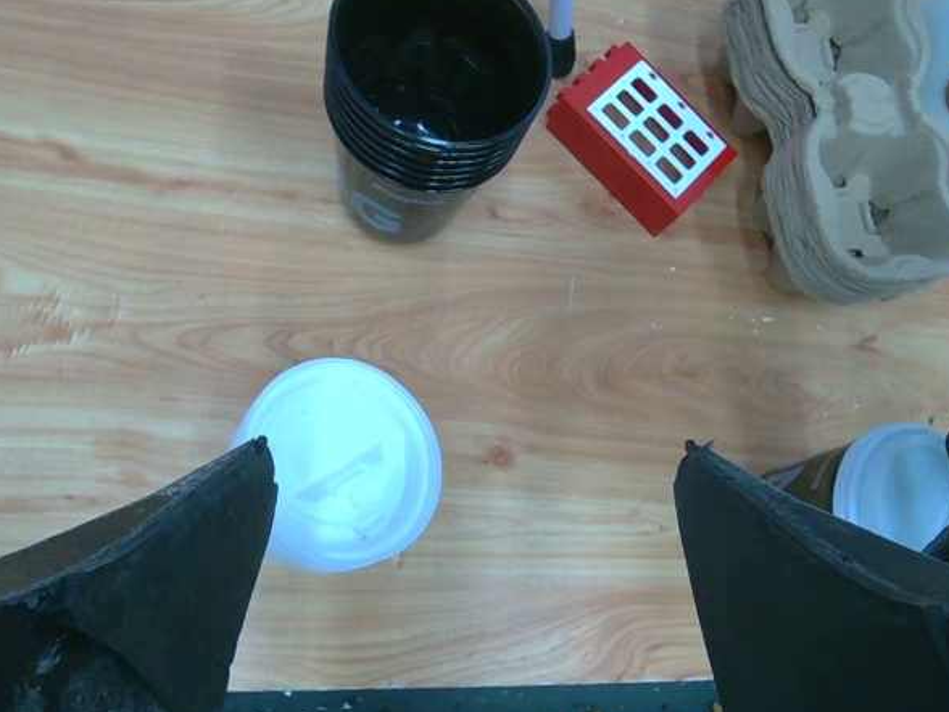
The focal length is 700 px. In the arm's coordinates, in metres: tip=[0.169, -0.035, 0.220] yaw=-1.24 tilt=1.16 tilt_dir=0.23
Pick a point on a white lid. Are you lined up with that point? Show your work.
White lid: pixel (342, 422)
Where the gripper would land if it went straight down: (385, 509)
Error right in the image ≈ -0.021 m
Error up in the image ≈ 0.038 m
Image right, in the arm's axes = (cos(yaw), sin(yaw)) = (cos(-1.24), sin(-1.24)) = (0.325, -0.946)
Image up, in the arm's axes = (-sin(yaw), cos(yaw)) = (0.946, 0.325)
Move = error right * image right + error up * image up = -0.021 * (0.325, -0.946) + 0.038 * (0.946, 0.325) = (0.029, 0.032) m
Target = tip + move = (0.169, -0.035) + (0.029, 0.032) = (0.198, -0.003) m
Distance to move = sqrt(0.029^2 + 0.032^2) = 0.043 m
Lined up (within 0.02 m)? 0.043 >= 0.02, so no
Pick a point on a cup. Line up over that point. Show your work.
Cup: pixel (437, 47)
Where the gripper would land if it went straight down: (385, 509)
Error right in the image ≈ 0.009 m
Error up in the image ≈ 0.208 m
Image right, in the arm's axes = (cos(yaw), sin(yaw)) = (cos(-1.24), sin(-1.24)) = (0.325, -0.946)
Image up, in the arm's axes = (-sin(yaw), cos(yaw)) = (0.946, 0.325)
Move = error right * image right + error up * image up = 0.009 * (0.325, -0.946) + 0.208 * (0.946, 0.325) = (0.200, 0.059) m
Target = tip + move = (0.169, -0.035) + (0.200, 0.059) = (0.369, 0.024) m
Distance to move = sqrt(0.200^2 + 0.059^2) = 0.209 m
Already lined up (within 0.02 m)? 0.209 >= 0.02, so no
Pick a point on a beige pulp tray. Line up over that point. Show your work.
Beige pulp tray: pixel (864, 205)
Where the gripper would land if it went straight down: (385, 509)
Error right in the image ≈ 0.282 m
Error up in the image ≈ 0.191 m
Image right, in the arm's axes = (cos(yaw), sin(yaw)) = (cos(-1.24), sin(-1.24)) = (0.325, -0.946)
Image up, in the arm's axes = (-sin(yaw), cos(yaw)) = (0.946, 0.325)
Move = error right * image right + error up * image up = 0.282 * (0.325, -0.946) + 0.191 * (0.946, 0.325) = (0.272, -0.205) m
Target = tip + move = (0.169, -0.035) + (0.272, -0.205) = (0.441, -0.240) m
Distance to move = sqrt(0.272^2 + (-0.205)^2) = 0.341 m
Already lined up (within 0.02 m)? 0.341 >= 0.02, so no
